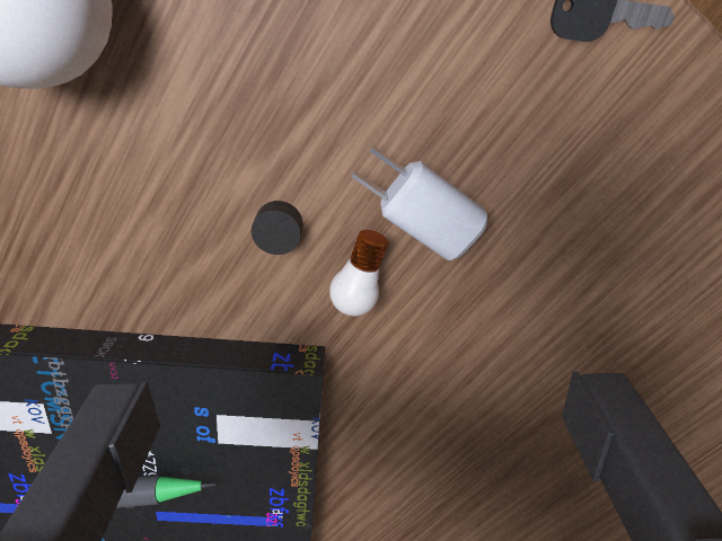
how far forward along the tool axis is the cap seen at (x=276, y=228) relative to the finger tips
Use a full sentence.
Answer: Along the gripper's pointing direction, the cap seen at (x=276, y=228) lies ahead of the fingertips by 3.8 inches.
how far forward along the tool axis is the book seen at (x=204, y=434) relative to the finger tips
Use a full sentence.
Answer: Along the gripper's pointing direction, the book seen at (x=204, y=434) lies ahead of the fingertips by 3.4 inches.
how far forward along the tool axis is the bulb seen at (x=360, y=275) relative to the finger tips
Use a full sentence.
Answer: Along the gripper's pointing direction, the bulb seen at (x=360, y=275) lies ahead of the fingertips by 3.5 inches.
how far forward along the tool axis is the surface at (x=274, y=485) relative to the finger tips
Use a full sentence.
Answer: Along the gripper's pointing direction, the surface at (x=274, y=485) lies ahead of the fingertips by 3.4 inches.
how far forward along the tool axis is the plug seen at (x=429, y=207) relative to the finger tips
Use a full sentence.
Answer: Along the gripper's pointing direction, the plug seen at (x=429, y=207) lies ahead of the fingertips by 3.4 inches.
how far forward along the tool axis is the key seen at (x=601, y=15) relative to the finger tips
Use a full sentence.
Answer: Along the gripper's pointing direction, the key seen at (x=601, y=15) lies ahead of the fingertips by 4.1 inches.
